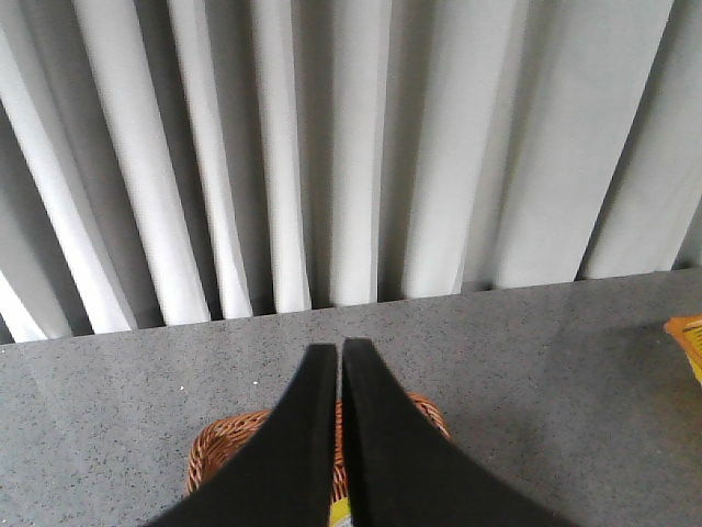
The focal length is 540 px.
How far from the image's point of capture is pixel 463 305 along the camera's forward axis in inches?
29.85

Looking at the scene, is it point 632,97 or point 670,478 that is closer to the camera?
point 670,478

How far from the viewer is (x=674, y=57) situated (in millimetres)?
580

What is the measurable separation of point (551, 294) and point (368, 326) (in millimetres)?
271

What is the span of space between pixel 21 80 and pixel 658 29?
0.622m

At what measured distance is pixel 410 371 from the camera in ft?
2.187

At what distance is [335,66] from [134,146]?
224 millimetres

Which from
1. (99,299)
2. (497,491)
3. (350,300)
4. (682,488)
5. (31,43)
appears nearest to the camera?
(497,491)

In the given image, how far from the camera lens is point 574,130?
2.077 ft

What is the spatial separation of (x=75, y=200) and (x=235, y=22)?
10.01 inches

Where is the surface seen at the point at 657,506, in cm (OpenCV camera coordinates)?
(29.9, 26.1, 52.8)

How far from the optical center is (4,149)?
0.569 metres

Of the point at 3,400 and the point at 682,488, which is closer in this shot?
the point at 682,488

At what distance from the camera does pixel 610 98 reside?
606 mm

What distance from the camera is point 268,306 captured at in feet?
2.495

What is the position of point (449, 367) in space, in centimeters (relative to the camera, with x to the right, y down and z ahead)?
(12.2, 16.0, 67.3)

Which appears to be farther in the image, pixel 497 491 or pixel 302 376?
pixel 302 376

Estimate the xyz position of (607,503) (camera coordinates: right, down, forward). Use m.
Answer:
(0.251, 0.259, 0.533)

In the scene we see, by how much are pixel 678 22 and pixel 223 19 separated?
46.3cm

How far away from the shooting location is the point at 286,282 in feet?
2.332

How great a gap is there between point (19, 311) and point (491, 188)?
603mm

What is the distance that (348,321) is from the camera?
73.3 cm

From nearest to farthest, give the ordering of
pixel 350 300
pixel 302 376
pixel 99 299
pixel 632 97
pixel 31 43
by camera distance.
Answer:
pixel 302 376 < pixel 31 43 < pixel 632 97 < pixel 99 299 < pixel 350 300
